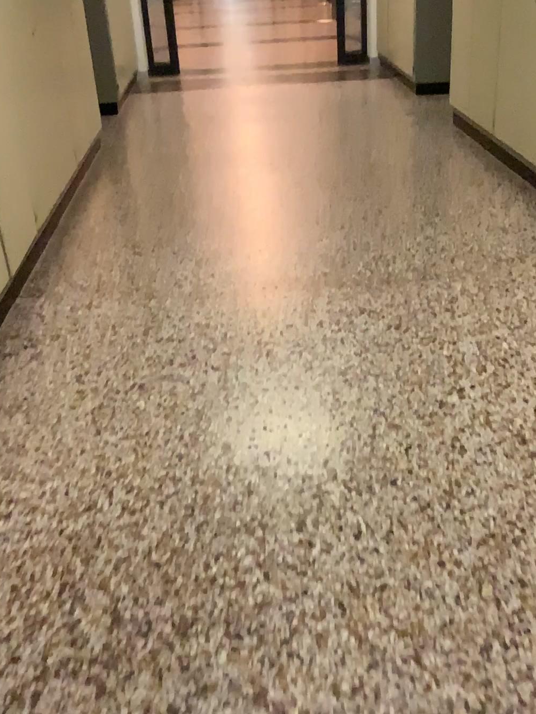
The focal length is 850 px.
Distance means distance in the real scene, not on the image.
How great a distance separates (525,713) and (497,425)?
110 cm

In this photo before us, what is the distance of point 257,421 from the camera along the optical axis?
268cm

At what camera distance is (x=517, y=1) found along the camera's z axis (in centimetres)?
471

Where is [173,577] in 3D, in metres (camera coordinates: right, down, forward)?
(-0.23, 0.53, 2.03)

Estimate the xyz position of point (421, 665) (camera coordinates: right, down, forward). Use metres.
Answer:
(0.32, 0.64, 1.73)

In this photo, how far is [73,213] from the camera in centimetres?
487

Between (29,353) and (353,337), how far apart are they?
1.22 meters

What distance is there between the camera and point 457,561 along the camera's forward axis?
2.02 m

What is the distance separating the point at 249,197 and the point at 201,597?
332 centimetres

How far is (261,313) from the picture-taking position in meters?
3.47

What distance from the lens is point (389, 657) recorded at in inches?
69.3

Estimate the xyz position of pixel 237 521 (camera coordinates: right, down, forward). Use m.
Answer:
(-0.08, 0.43, 2.22)

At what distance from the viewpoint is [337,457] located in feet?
8.10

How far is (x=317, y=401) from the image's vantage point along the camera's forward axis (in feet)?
9.10

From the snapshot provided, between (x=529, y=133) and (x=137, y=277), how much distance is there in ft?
7.58

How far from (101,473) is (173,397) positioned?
465 mm

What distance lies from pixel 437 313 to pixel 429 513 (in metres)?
1.32

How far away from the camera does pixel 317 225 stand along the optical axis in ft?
14.6
